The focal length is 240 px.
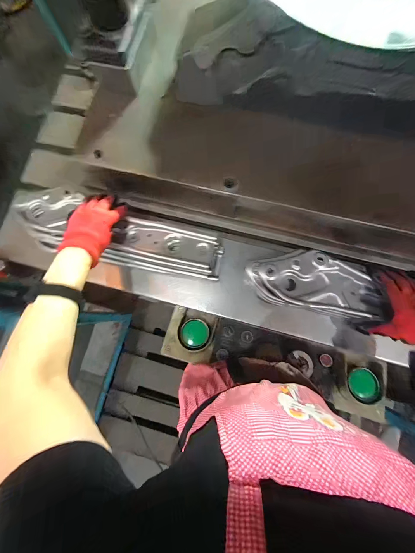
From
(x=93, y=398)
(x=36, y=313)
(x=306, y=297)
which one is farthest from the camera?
(x=93, y=398)

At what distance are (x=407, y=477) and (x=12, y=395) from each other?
1.256 feet

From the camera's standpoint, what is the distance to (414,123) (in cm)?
35.8

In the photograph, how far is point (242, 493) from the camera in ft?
0.581

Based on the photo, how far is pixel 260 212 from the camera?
1.639ft

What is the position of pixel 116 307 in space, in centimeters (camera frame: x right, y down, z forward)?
(-52.6, 18.0, 136.3)

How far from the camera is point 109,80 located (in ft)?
1.372

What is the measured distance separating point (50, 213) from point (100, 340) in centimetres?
98.5

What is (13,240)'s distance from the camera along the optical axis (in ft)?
1.839

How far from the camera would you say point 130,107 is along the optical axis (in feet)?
1.465

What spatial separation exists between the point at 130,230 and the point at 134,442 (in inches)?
52.74

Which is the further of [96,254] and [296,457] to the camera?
[96,254]

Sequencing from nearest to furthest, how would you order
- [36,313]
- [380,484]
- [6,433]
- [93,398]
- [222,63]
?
[380,484], [6,433], [36,313], [222,63], [93,398]

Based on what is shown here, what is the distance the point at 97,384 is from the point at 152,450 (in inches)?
18.96

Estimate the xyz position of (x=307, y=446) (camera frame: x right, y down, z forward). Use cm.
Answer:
(9.0, 15.4, 21.5)

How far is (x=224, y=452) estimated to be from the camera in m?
0.207

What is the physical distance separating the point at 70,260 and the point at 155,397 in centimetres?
128.0

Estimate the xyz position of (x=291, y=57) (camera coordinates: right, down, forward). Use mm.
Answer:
(116, -305, 329)

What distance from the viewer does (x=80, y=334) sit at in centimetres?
95.8

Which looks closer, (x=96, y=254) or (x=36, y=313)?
(x=36, y=313)

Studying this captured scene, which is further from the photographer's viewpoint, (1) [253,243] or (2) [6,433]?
(1) [253,243]

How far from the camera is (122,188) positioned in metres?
0.497

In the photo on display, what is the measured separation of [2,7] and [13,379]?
2.828m
